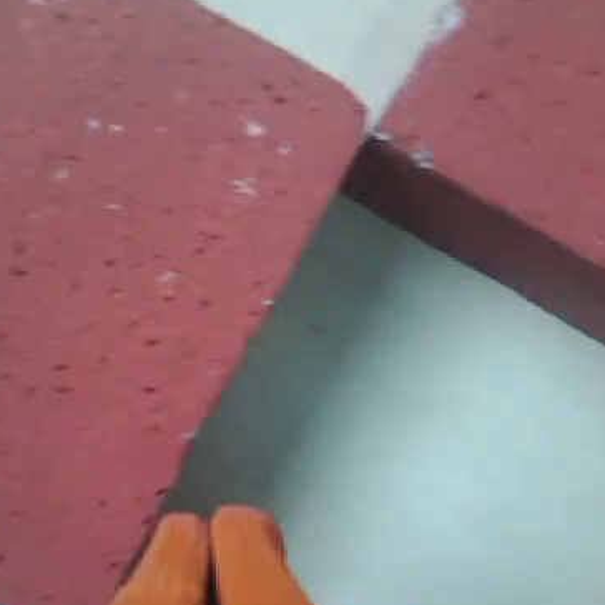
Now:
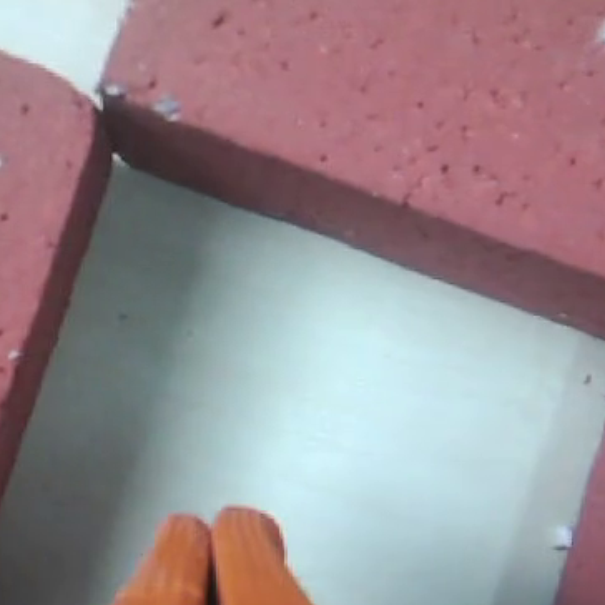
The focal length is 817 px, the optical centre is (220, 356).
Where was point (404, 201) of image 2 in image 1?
[603, 266]
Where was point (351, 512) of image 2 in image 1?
[481, 530]
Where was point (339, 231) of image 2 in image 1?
[519, 282]
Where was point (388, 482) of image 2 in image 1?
[518, 510]
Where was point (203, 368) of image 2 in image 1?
[374, 378]
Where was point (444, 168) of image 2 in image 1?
out of view
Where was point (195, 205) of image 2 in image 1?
[393, 238]
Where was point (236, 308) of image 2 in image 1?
[412, 332]
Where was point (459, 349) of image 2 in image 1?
[604, 405]
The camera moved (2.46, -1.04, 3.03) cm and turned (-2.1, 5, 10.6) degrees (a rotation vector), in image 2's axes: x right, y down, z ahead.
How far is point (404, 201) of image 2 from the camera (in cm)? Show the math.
Same point in image 1: (603, 266)
Lens distortion: small
Corrected for the turn = (603, 266) rotated by (2.1, -5, -10.6) degrees = (497, 179)
Parallax in x = 497 - 404 = 93 px
Pixels from centre = 497 - 220 = 277 px
Depth = (focal length * move right - pixels from centre * move ahead) / parallax = (817 * 2.46 - 277 * 3.03) / 93 = (2009.82 - 839.31) / 93 = 1170.51 / 93 = 12.6 cm
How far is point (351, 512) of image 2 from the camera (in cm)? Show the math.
Same point in image 1: (481, 530)
Lens distortion: small
Corrected for the turn = (481, 530) rotated by (2.1, -5, -10.6) degrees = (427, 452)
Parallax in x = 427 - 351 = 76 px
Pixels from centre = 427 - 220 = 207 px
Depth = (focal length * move right - pixels from centre * move ahead) / parallax = (817 * 2.46 - 207 * 3.03) / 76 = (2009.82 - 627.21) / 76 = 1382.61 / 76 = 18.2 cm
